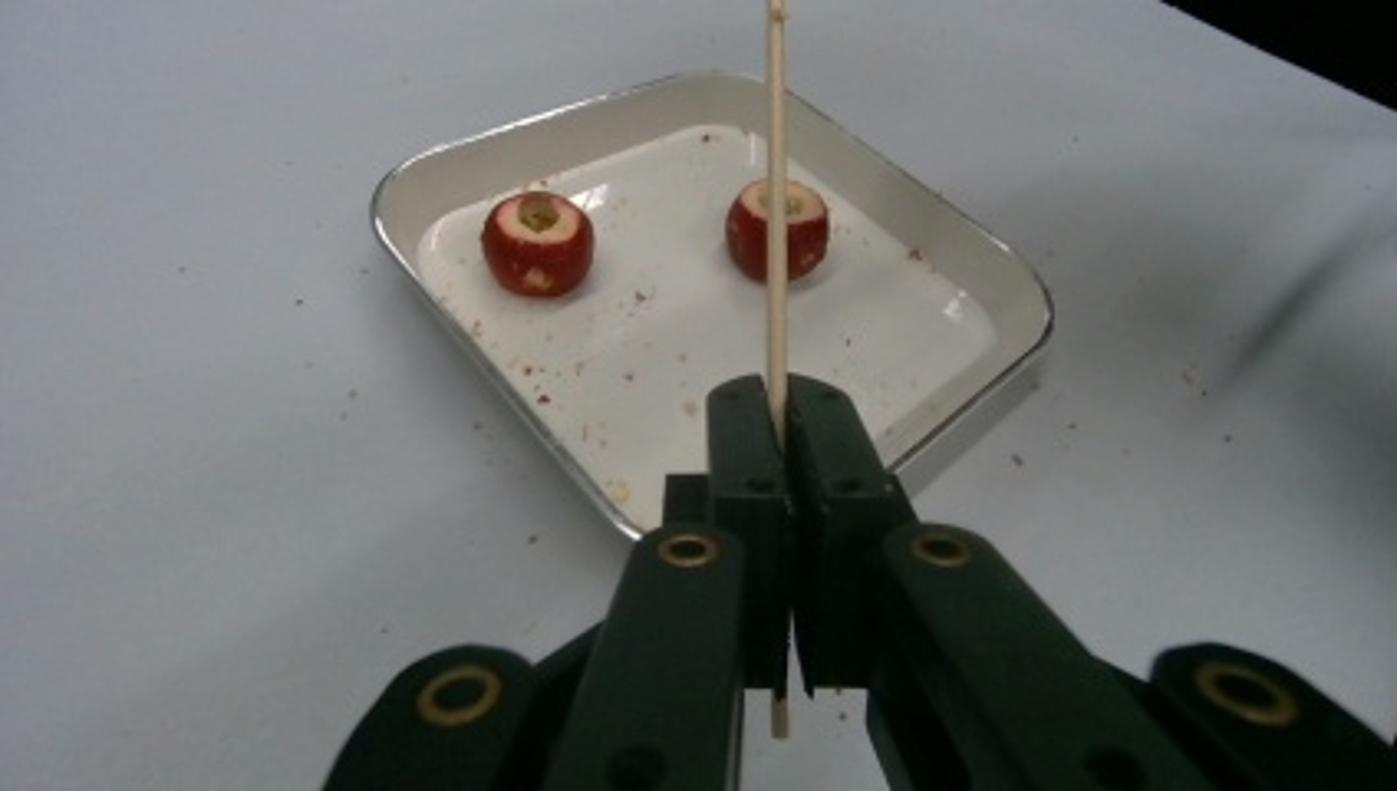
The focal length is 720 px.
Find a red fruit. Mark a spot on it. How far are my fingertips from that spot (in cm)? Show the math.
Where the fingertips would meet: pixel (760, 443), depth ≈ 11.4 cm
Red fruit: pixel (535, 238), depth ≈ 18.2 cm
Forward = object depth − fingertip depth = 18.2 − 11.4 = 6.8 cm
Right of the fingertips ≈ -5.1 cm
Down from the fingertips ≈ -4.7 cm
Straight-line distance = √(forward² + right² + down²) = √(6.8² + (-5.1)² + (-4.7)²) = 9.7 cm
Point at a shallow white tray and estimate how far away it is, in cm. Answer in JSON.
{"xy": [917, 308], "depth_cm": 21.7}
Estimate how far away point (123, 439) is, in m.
0.154
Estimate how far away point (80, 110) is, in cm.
21.7
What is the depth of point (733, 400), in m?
0.095
